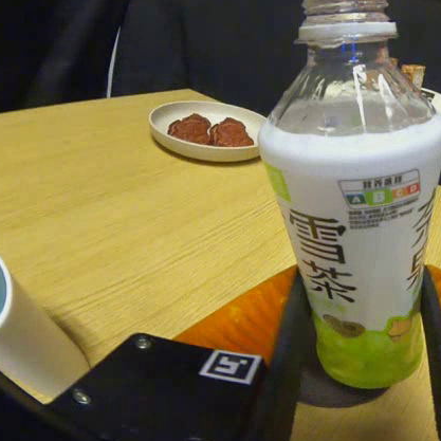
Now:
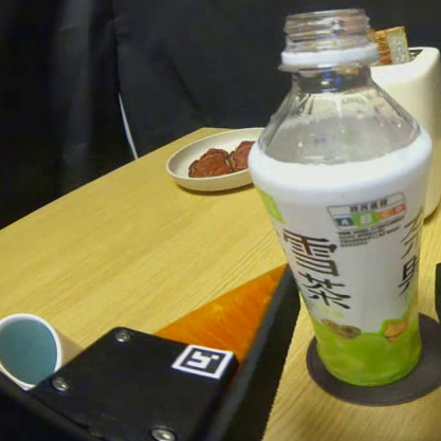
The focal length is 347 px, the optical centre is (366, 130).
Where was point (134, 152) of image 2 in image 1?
[109, 90]
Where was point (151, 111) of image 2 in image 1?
[142, 55]
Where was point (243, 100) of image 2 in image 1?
[236, 77]
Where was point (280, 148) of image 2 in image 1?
moved
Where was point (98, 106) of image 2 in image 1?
[94, 36]
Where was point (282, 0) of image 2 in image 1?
out of view
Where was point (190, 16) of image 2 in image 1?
out of view
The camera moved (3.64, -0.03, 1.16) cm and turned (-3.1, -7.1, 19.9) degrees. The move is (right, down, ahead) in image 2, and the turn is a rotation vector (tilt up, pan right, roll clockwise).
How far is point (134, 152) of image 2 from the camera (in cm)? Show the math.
Same point in image 1: (109, 90)
Lens distortion: too large to triangulate
Depth by eye ≈ 83.3 cm
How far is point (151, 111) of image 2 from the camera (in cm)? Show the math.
Same point in image 1: (142, 55)
Lens distortion: too large to triangulate
Depth by eye ≈ 76.9 cm
